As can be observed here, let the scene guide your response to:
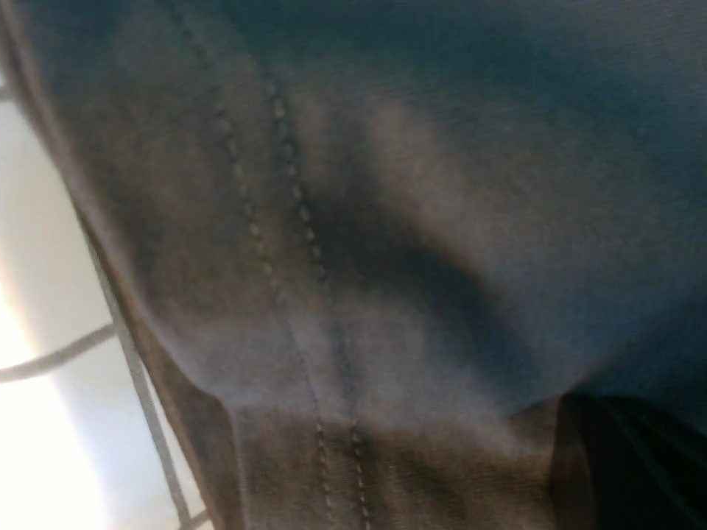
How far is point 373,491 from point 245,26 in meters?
0.075

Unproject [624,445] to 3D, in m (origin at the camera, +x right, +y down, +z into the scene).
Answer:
(0.040, 0.026, 0.097)

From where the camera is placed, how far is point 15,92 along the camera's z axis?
0.321ft

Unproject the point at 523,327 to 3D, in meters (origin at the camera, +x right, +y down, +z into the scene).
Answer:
(0.026, 0.009, 0.100)

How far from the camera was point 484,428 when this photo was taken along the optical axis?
0.342 ft

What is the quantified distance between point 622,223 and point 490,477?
0.045 m

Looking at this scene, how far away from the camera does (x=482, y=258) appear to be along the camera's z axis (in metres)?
0.097

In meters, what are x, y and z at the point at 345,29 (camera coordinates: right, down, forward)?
(-0.001, -0.033, 0.095)

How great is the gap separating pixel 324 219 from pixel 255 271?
0.51 inches

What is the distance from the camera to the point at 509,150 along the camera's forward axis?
9.4cm

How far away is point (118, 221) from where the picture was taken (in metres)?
0.100

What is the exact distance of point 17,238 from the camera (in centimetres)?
10.2

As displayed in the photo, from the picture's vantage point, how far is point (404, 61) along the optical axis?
0.309ft

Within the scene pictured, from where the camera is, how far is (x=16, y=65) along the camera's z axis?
0.097 m

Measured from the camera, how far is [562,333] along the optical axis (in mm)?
100

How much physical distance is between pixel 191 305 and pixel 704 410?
79 millimetres
